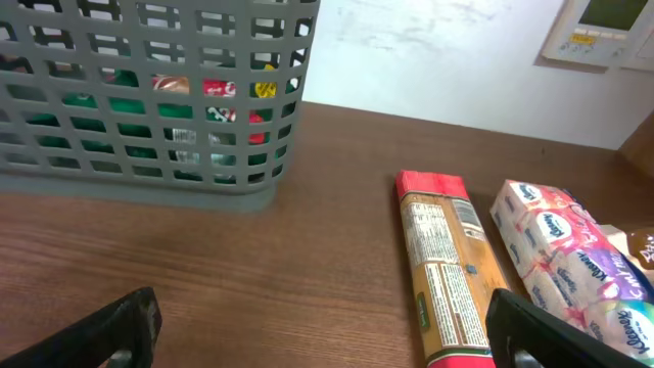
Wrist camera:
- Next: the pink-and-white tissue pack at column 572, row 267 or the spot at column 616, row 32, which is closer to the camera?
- the pink-and-white tissue pack at column 572, row 267
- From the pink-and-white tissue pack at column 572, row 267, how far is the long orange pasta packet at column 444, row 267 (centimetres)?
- roughly 10.6 centimetres
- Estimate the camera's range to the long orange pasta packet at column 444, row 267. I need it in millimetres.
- roughly 283 millimetres
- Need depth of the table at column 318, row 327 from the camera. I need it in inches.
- roughly 10.2 inches
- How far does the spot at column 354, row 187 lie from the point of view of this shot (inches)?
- roughly 16.3 inches
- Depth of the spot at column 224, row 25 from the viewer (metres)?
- roughly 0.228 metres
